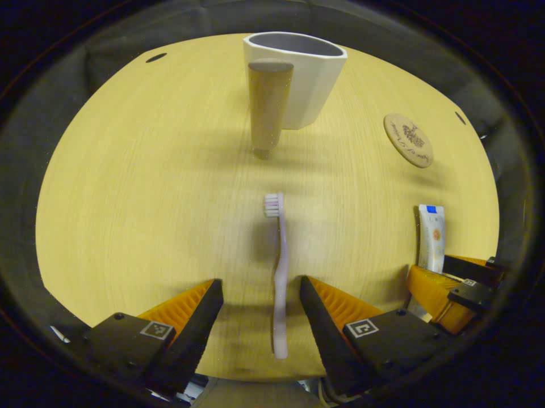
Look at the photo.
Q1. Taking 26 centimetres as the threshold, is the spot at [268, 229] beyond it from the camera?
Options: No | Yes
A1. No

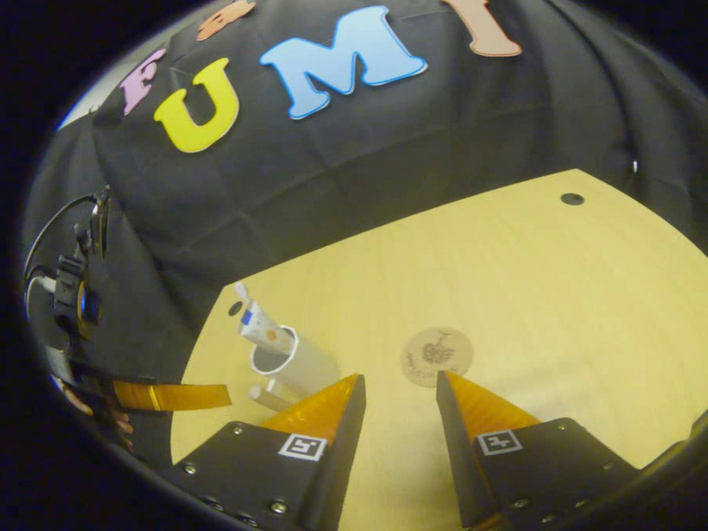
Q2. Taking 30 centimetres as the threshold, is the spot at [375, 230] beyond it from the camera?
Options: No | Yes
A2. Yes

